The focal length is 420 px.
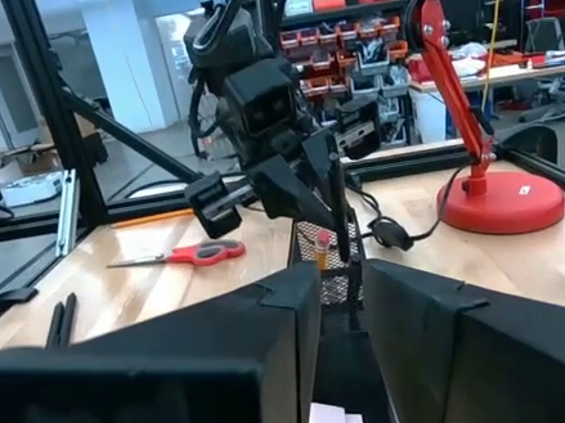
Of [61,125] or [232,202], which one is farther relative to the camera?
[61,125]

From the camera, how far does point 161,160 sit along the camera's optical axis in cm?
71.2

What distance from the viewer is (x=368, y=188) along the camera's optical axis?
0.68 metres

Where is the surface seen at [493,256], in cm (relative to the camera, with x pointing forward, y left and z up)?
(42.9, -22.4, -4.8)

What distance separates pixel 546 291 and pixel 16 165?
4.38m

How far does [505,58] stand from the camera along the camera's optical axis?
2.32m

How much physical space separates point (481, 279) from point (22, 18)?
0.72 m

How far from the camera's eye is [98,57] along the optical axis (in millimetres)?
4341

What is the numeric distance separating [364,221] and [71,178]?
49.0 cm

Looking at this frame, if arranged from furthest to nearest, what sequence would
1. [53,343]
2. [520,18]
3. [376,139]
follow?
[520,18]
[53,343]
[376,139]

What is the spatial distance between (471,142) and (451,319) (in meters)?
0.47

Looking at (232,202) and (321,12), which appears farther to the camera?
(321,12)

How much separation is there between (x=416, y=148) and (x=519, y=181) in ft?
1.01

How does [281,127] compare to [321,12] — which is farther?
[321,12]

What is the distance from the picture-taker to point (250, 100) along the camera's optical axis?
1.053 feet

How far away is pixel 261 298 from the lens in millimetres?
76

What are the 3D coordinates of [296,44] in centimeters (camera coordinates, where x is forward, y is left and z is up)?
(213.1, -7.6, 86.6)

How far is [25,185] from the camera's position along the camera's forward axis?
3509 millimetres

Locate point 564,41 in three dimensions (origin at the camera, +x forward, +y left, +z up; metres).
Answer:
(3.180, -2.261, 1.361)

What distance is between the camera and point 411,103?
2.35m

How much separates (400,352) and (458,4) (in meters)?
4.29

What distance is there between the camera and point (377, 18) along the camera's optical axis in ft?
6.75

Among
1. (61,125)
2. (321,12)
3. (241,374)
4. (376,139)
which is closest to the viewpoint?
(241,374)
